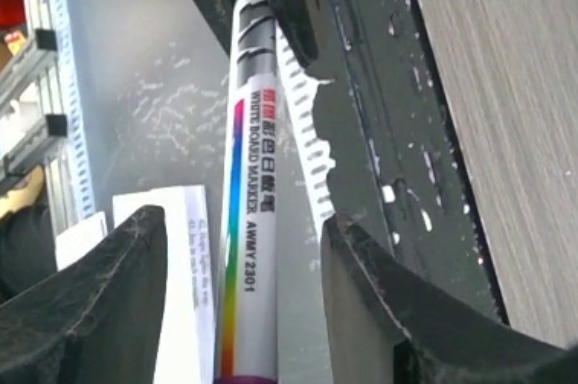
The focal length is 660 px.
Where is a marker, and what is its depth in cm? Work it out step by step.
Location: (247, 279)
Opposite edges: (224, 199), (274, 199)
Size in pixels = 274 - 224 = 50 px
Actual size ≈ 1.0 cm
Depth = focal length × actual size / size in pixels = 660 × 1.0 / 50 = 13.2 cm
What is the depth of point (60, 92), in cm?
82.2
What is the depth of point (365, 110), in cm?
45.3
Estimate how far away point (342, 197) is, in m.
0.468
